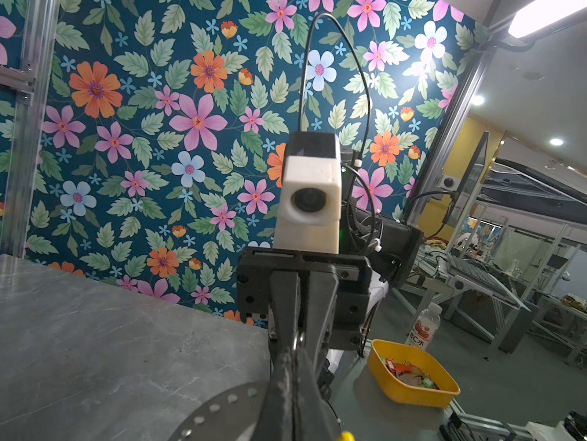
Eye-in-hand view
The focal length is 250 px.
Depth check: which is nearer the camera, the spot at (165,42) or the spot at (424,164)?
the spot at (165,42)
Depth to the spot at (167,330), please. Round it. Say it as you would aloud.
twenty-three inches
For this image, determine the depth of the spot at (463,33). Round it. Say it as you would aloud.
twenty-six inches
Tell me how far into the scene the spot at (69,171) sits, measured from the camera. Round it. Say it as you would aloud.
twenty-five inches
How far into the scene is the spot at (463,191), counting from the camera? Round it. Say it as you would aloud.
twenty-three inches
What's the range from the camera to the spot at (70,152)? Round it. Say it as you would aloud.
twenty-five inches
